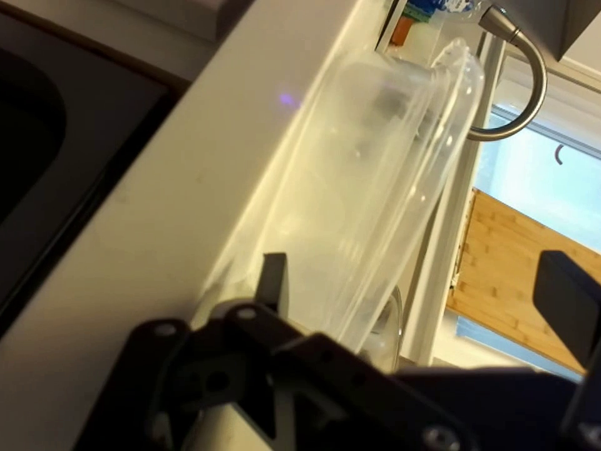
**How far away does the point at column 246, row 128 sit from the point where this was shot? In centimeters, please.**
16.3cm

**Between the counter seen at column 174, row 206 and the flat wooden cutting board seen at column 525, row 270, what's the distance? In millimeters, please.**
948mm

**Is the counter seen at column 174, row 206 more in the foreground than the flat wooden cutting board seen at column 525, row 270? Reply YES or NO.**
YES

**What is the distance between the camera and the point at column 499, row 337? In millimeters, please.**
914mm

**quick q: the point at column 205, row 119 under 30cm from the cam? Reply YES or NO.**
YES

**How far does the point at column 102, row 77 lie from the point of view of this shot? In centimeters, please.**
21.6cm

